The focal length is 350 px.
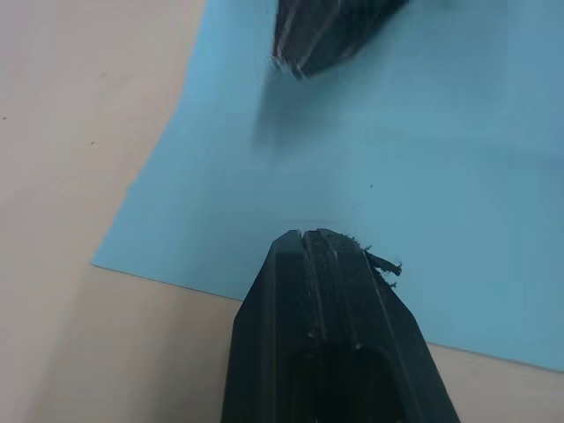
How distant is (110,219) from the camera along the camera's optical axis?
0.362 ft

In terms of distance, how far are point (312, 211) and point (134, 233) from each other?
5.5 centimetres

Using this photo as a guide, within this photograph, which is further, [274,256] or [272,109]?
[272,109]

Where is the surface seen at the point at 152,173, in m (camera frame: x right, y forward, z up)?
(-0.044, 0.116, 0.013)

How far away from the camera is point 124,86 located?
0.135 meters

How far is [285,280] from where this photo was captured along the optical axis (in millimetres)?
65

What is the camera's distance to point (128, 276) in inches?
4.10

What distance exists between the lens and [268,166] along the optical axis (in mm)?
111

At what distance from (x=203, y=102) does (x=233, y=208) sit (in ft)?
0.144

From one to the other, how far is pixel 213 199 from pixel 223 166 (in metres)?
0.012

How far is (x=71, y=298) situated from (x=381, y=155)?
0.343 feet

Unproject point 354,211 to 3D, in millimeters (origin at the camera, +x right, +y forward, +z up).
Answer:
(21, 103, 0)

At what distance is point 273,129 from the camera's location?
0.381 ft

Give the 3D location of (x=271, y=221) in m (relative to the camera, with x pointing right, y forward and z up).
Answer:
(-0.003, 0.104, -0.003)

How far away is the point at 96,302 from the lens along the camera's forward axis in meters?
0.103

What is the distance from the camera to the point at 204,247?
0.337ft

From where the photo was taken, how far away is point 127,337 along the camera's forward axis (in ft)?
0.323

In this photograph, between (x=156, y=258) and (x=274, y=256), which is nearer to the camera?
(x=274, y=256)

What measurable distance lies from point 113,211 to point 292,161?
0.060 m

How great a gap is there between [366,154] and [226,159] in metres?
0.045
